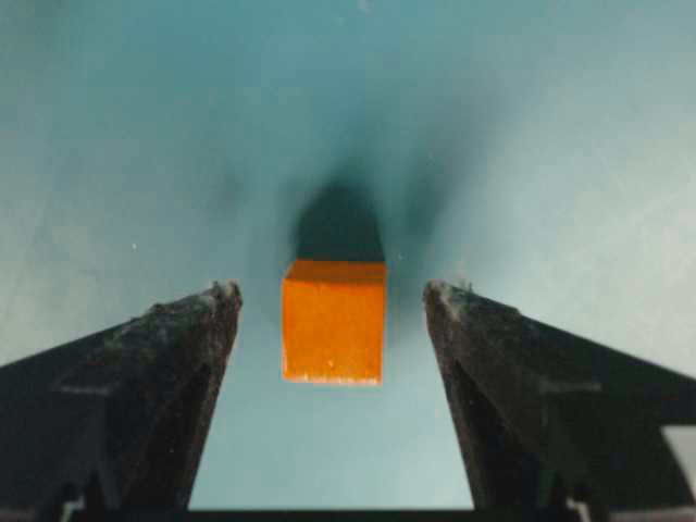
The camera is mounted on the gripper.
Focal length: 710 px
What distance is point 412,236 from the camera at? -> approximately 7.3 inches
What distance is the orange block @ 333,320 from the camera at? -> approximately 6.6 inches
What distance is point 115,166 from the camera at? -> approximately 7.4 inches
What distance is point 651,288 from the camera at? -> approximately 7.3 inches
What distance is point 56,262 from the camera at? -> approximately 7.6 inches
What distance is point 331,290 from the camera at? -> approximately 6.5 inches
